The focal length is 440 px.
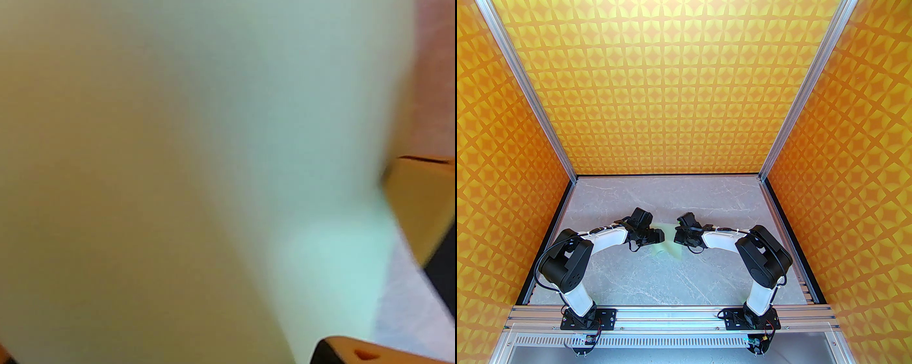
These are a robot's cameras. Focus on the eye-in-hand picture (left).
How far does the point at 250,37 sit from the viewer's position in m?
0.11

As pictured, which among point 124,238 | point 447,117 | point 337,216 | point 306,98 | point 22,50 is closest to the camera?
point 22,50

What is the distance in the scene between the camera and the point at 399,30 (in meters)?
0.15

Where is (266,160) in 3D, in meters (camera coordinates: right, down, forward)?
(0.011, -0.006, 0.124)

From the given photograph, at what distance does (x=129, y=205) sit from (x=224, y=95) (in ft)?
0.12

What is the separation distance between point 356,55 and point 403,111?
1.59 inches

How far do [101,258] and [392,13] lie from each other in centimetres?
13.3

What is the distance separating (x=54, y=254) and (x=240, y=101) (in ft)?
0.20

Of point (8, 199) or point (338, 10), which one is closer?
point (8, 199)

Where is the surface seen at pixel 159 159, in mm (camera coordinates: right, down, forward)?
(-16, -5, 103)

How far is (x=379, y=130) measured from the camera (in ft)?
0.51

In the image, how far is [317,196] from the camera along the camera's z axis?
14.3cm

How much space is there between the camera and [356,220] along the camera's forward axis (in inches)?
6.29

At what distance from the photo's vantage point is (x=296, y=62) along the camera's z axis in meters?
0.12

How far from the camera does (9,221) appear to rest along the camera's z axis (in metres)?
0.08

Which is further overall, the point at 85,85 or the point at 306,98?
the point at 306,98

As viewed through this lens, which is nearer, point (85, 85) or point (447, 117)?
point (85, 85)

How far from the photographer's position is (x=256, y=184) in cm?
12.4

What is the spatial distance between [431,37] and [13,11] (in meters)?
0.17

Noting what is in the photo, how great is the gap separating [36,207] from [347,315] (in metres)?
0.14

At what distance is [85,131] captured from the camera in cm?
9.1

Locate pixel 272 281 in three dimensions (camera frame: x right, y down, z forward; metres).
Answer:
(0.015, 0.032, 0.138)

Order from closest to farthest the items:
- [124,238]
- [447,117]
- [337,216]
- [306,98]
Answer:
[124,238] → [306,98] → [337,216] → [447,117]
